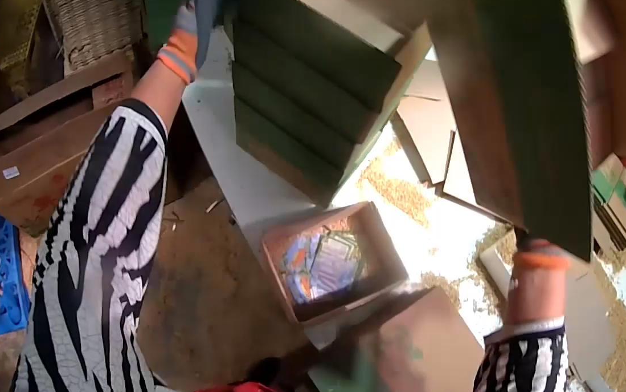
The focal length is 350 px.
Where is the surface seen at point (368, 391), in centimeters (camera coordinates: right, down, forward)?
(6.9, 30.9, 48.5)

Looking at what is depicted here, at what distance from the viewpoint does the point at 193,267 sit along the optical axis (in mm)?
1386

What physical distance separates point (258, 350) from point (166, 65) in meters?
1.193

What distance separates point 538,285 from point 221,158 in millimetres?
648

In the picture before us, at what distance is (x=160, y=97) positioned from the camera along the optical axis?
0.344m

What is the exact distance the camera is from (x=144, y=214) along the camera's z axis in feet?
1.027

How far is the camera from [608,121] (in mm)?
306

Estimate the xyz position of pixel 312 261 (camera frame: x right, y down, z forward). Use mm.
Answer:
(-3, 128, 680)

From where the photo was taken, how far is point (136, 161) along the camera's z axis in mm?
304

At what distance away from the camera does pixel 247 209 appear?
2.348 ft

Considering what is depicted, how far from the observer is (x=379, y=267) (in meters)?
0.688

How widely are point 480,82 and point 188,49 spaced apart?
30.0cm

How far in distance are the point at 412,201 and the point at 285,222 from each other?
0.296m

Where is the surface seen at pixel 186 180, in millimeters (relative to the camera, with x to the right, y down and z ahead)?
(-572, -59, 1501)

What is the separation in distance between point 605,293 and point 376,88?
2.880 ft

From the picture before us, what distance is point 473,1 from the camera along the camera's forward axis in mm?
228

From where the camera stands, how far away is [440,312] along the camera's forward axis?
553 mm

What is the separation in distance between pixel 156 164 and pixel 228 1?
9.86 inches
